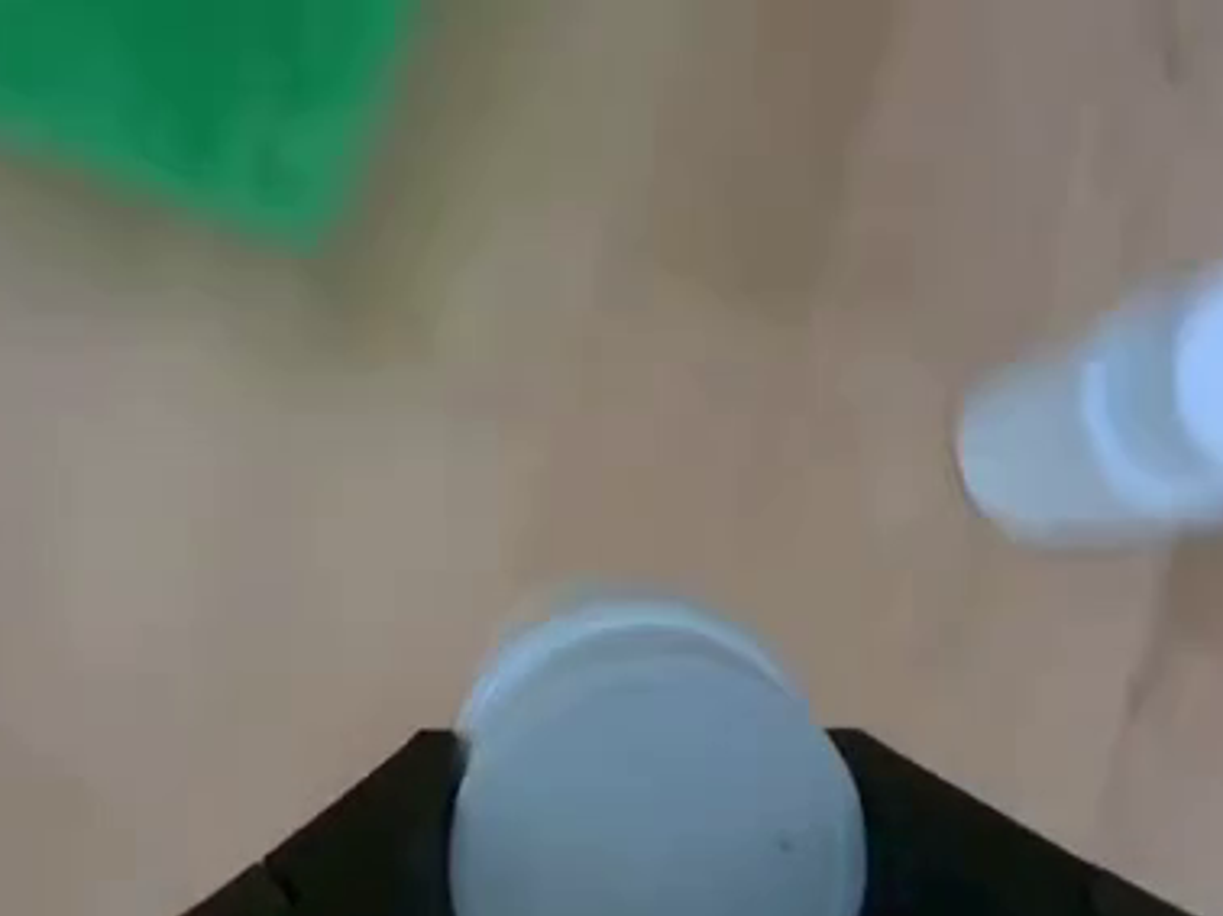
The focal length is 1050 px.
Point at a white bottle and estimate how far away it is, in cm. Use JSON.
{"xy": [1205, 415], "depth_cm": 16.5}
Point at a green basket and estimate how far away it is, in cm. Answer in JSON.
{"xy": [208, 98], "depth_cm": 23.3}
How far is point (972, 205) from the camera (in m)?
0.239
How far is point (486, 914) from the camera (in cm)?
9.2
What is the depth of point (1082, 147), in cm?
24.1
